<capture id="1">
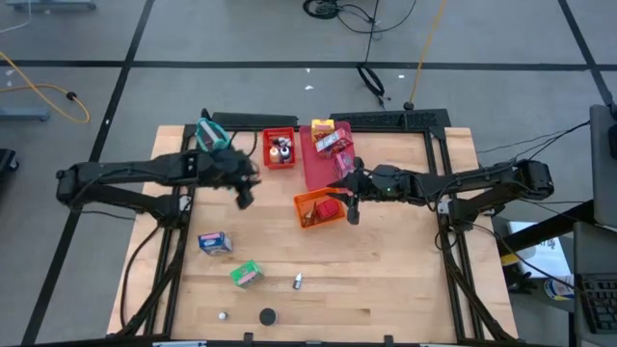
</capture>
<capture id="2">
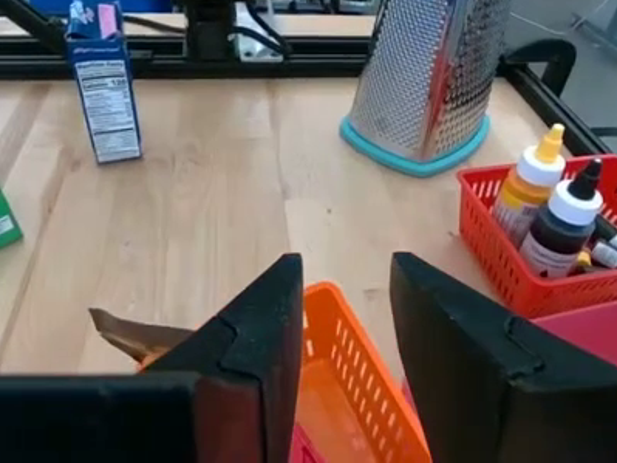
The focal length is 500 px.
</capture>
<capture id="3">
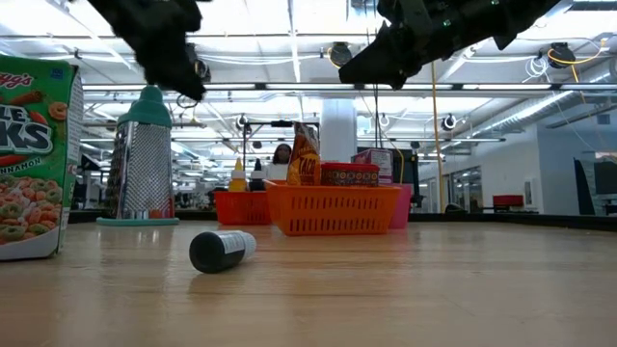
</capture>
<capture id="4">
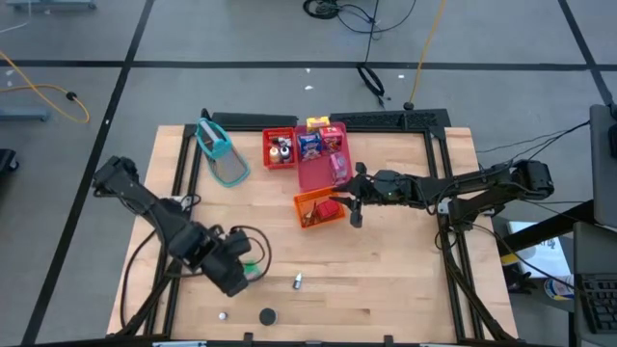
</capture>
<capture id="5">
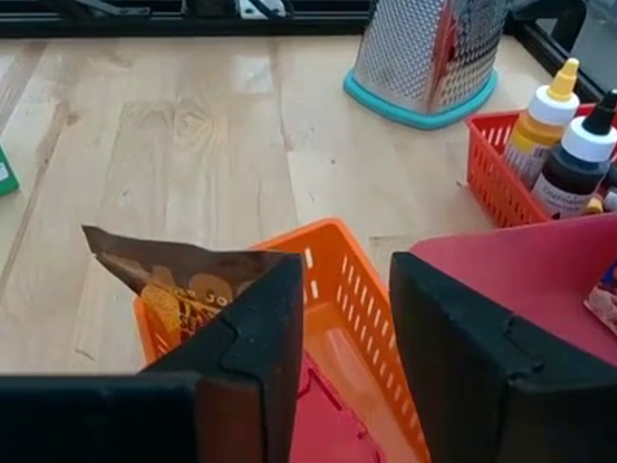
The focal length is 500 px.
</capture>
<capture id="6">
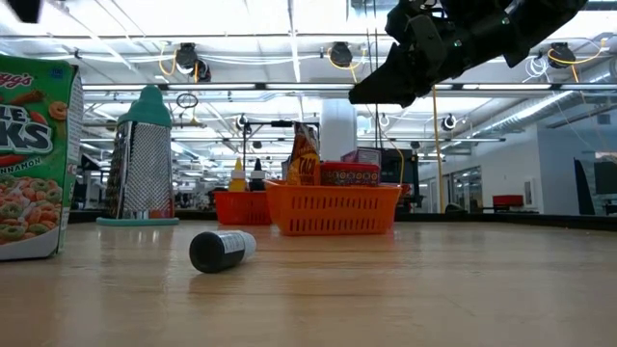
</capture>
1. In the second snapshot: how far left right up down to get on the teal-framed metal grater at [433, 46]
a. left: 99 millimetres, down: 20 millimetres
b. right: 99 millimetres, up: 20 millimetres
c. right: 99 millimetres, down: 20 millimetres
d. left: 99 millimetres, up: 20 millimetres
b
